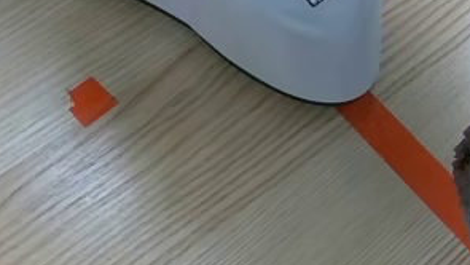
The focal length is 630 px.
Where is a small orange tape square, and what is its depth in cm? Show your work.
Location: (93, 99)
Endpoints: (74, 113), (106, 89)
Size in the image = √((106 − 74)² + (113 − 89)²) = 40 px
True size ≈ 1.9 cm
Distance = focal length × true size / size in the image = 630 × 1.9 / 40 = 29.9 cm
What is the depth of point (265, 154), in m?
0.29
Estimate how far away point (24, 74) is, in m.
0.30
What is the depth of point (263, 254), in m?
0.27
